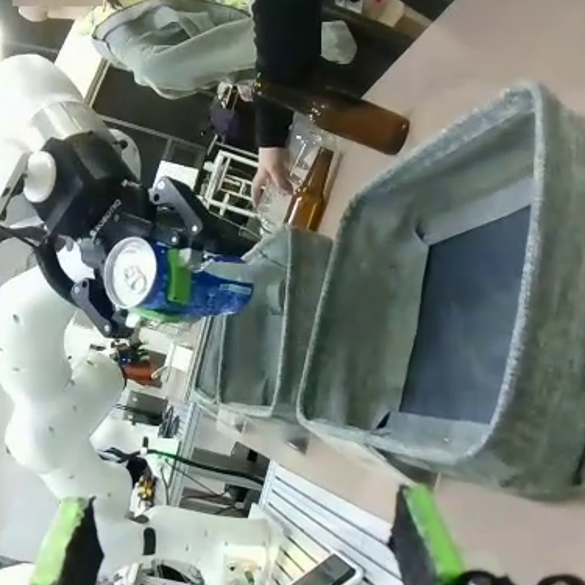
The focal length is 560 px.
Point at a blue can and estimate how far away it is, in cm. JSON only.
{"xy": [145, 273], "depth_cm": 39.7}
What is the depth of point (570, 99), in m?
0.34
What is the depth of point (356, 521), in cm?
78.3
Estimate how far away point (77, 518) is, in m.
0.12
